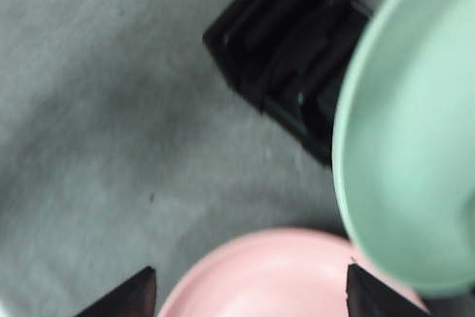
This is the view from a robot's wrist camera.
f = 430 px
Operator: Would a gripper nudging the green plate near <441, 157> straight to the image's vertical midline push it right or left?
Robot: left
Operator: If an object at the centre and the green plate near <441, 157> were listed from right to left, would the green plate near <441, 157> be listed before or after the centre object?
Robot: before
